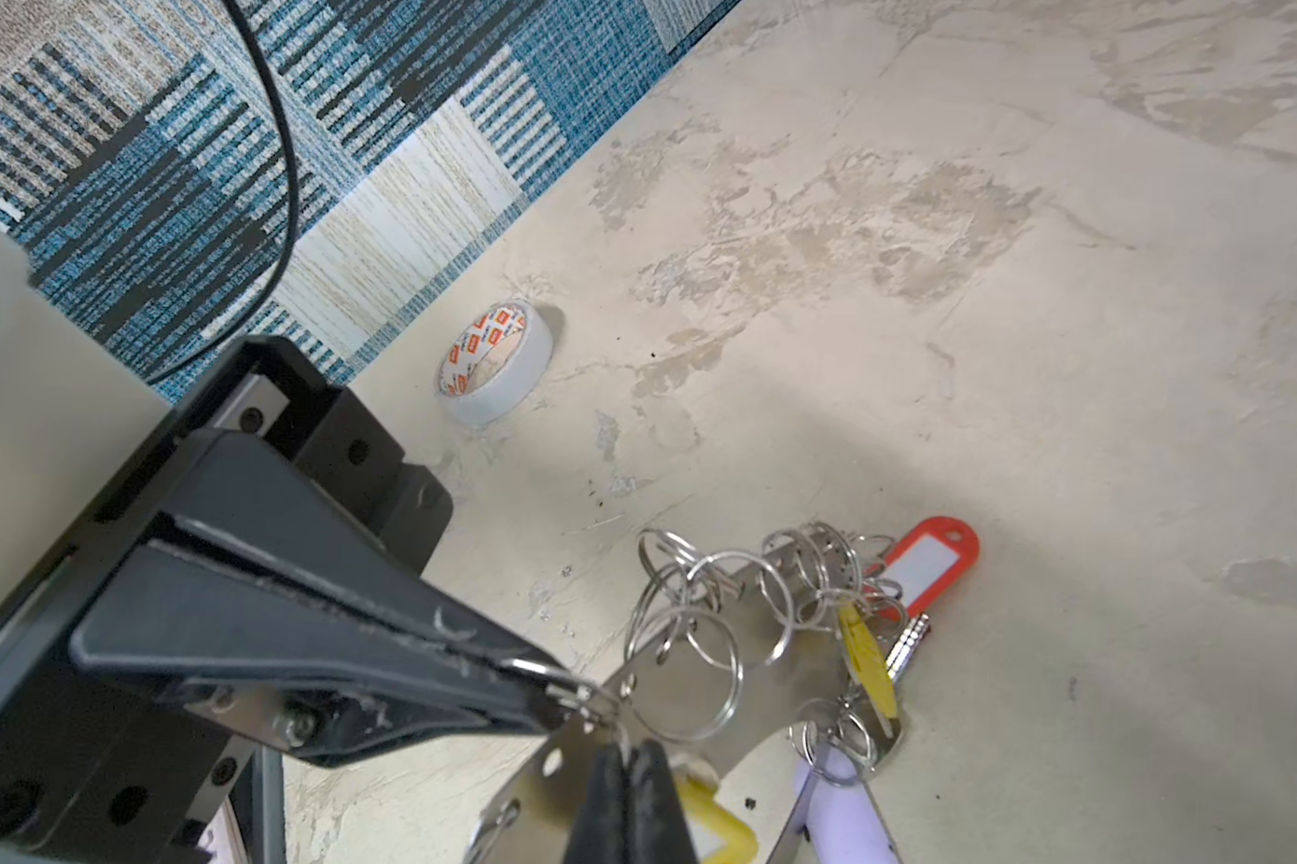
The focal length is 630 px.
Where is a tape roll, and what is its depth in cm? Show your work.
Pixel: (492, 369)
Edge pixels: (446, 405), (544, 321)
Apparent span = sqrt((544 - 446)^2 + (405 - 321)^2) = 129 px
Actual span ≈ 8.6 cm
Distance = focal length * actual span / apparent span = 630 * 8.6 / 129 = 42.0 cm
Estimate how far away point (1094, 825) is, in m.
0.17
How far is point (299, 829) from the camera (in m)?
0.32
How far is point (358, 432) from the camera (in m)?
0.17
